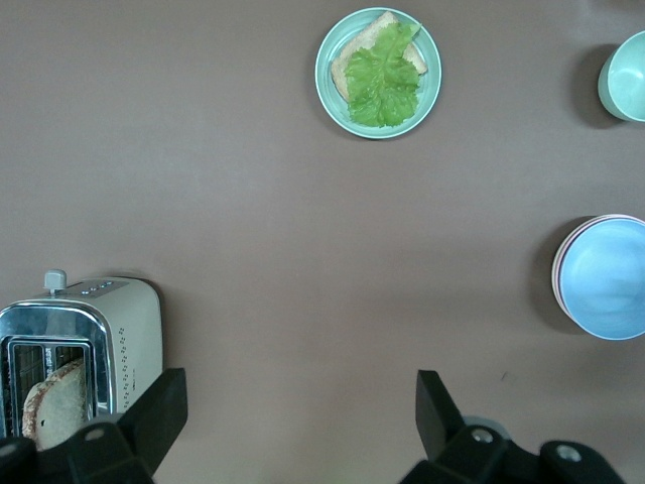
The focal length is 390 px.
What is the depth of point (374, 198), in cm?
65.7
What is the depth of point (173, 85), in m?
0.630
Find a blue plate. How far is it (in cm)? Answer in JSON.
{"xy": [601, 279], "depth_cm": 67.3}
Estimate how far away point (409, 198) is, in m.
0.659
